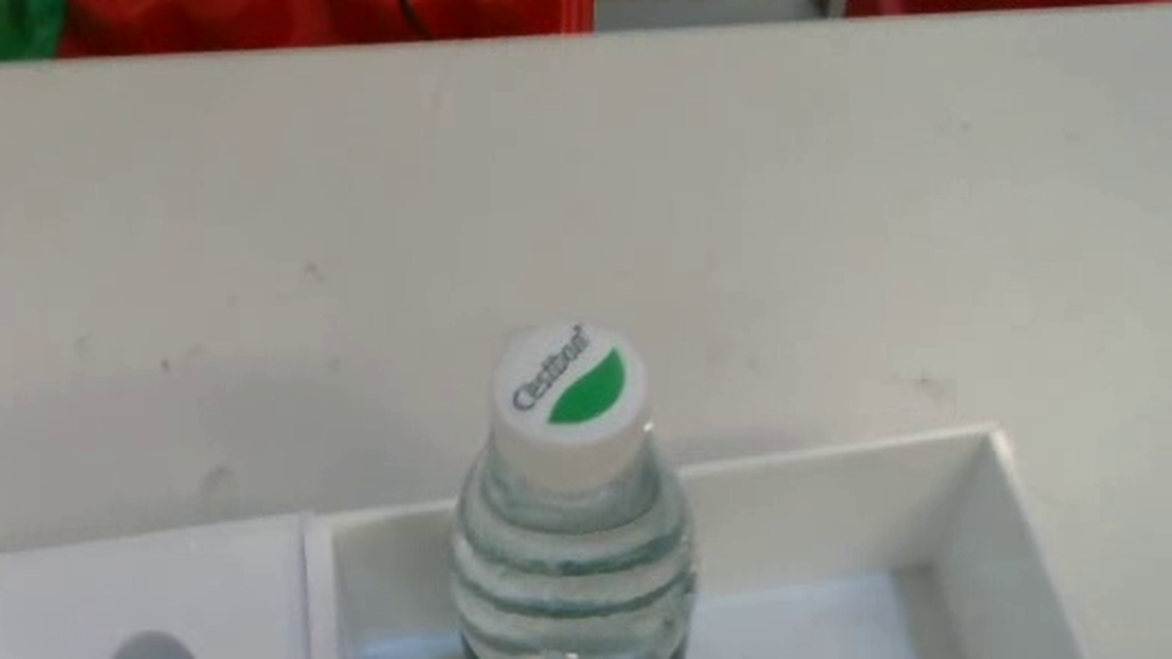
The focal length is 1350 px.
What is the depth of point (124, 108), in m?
0.62
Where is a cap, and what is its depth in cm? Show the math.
Location: (572, 386)
Edge pixels: (571, 326), (571, 489)
Span in the image = 489 - 326 = 163 px
True span ≈ 3.3 cm
Depth = focal length × true span / span in the image = 1350 × 3.3 / 163 = 27.3 cm
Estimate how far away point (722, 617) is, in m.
0.45
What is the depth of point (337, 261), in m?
0.56
